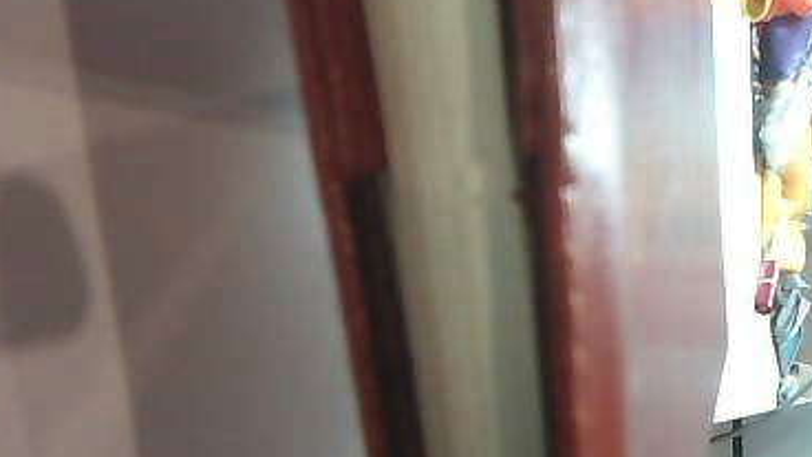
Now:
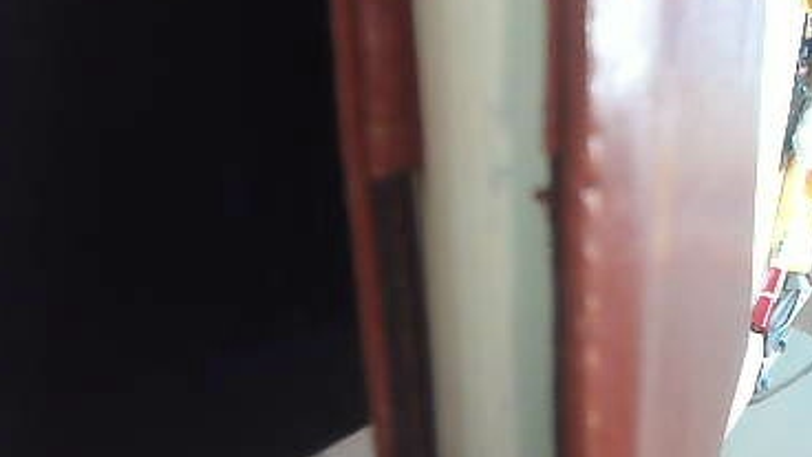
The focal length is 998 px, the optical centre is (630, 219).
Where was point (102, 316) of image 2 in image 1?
out of view
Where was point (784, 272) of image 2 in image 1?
[778, 267]
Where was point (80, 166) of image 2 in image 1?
out of view
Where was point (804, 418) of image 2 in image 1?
out of view
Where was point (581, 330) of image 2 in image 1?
moved
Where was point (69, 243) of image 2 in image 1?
out of view
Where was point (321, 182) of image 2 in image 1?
out of view
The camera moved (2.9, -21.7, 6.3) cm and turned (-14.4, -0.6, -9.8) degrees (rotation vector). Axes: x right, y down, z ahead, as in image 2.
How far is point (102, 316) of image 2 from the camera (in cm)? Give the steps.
In image 1: out of view, so can't triangulate
Estimated depth ≈ 9.1 cm
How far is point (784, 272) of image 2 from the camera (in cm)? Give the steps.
In image 1: (778, 267)
Lens distortion: small
Corrected for the turn = (778, 267) rotated by (14.4, 0.6, 9.8) degrees = (802, 41)
Disparity in y = 41 - 272 = -231 px
Pixels from centre = 41 - 219 = -178 px
Depth = (focal length * move down - pixels from centre * move ahead) / disparity = (998 * (-21.7) - (-178) * 6.3) / (-231) = (-21656.6 - (-1121.4)) / (-231) = -20535.2 / (-231) = 88.9 cm
